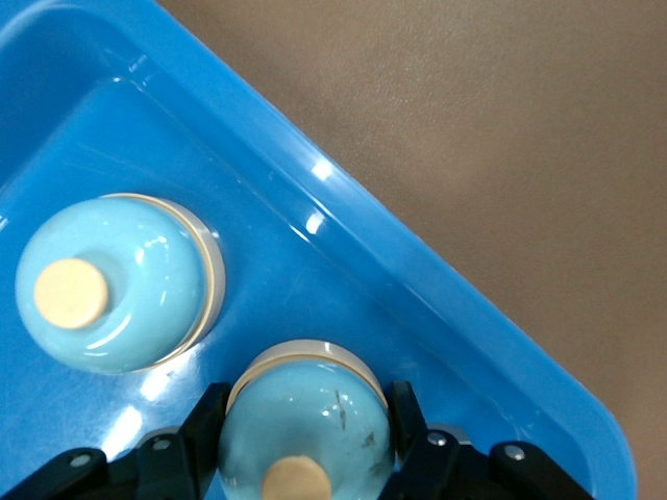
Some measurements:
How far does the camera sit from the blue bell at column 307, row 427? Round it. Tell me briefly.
Around 12 cm.
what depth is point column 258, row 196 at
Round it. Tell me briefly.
Approximately 16 cm.
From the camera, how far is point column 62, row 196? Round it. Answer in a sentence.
The camera is 16 cm from point column 62, row 196.
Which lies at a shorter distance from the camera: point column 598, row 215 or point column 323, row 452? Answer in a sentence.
That's point column 323, row 452.
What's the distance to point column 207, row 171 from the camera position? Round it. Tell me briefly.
16 cm or so.
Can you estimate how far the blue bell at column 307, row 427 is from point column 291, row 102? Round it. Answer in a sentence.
That's roughly 12 cm.
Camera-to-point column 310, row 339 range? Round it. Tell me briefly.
Approximately 16 cm.
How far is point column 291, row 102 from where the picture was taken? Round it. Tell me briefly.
Close to 16 cm.
